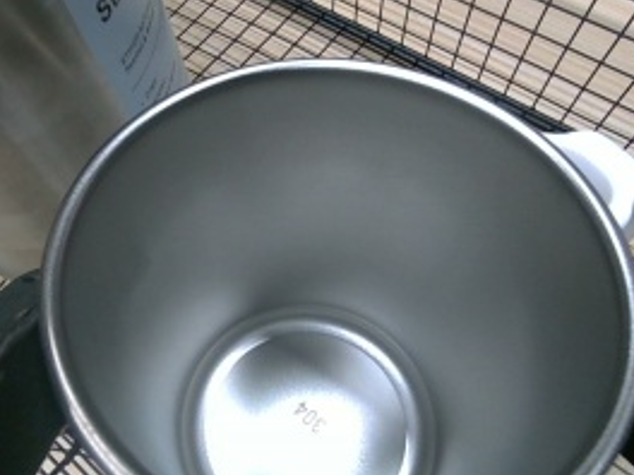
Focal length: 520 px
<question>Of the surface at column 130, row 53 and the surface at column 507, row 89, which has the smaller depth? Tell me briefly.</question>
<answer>Looks like the surface at column 130, row 53.</answer>
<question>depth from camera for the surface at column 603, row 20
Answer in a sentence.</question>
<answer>The surface at column 603, row 20 sits about 10.2 inches away.</answer>
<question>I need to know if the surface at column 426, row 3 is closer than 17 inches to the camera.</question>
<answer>Yes</answer>
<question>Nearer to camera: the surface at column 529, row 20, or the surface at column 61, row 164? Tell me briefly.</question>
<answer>Going with the surface at column 61, row 164.</answer>
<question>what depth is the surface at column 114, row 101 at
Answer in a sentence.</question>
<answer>The camera is 4.2 inches from the surface at column 114, row 101.</answer>
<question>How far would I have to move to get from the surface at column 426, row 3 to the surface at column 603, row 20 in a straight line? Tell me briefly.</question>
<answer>Estimated: 3.3 inches.</answer>
